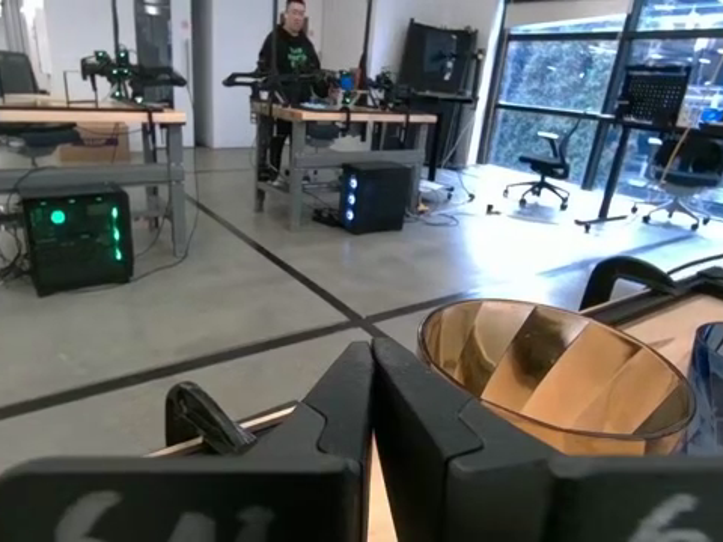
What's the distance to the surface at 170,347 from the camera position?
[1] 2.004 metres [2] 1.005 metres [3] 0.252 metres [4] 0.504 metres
[1]
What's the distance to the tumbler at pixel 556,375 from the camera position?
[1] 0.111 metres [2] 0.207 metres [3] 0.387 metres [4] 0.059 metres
[2]
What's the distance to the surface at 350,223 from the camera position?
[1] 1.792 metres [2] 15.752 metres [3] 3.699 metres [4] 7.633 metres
[3]
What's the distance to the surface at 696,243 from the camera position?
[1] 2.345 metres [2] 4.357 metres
[2]
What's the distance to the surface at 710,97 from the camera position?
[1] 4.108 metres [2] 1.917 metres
[1]
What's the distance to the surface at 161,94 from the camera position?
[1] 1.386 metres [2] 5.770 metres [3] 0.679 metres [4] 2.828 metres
[4]
